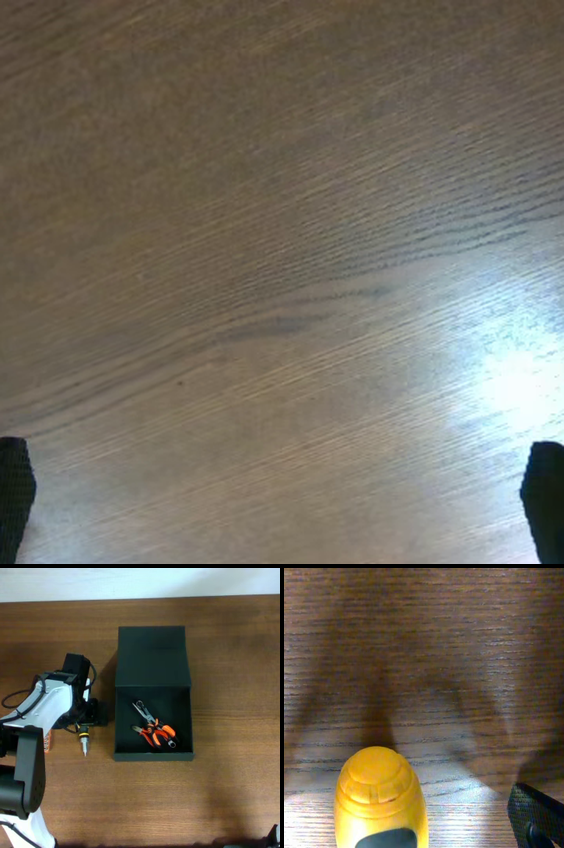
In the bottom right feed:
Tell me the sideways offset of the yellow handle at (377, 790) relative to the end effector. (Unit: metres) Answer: Left: 0.003 metres.
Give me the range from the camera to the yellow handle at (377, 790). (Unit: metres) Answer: 0.068 metres.
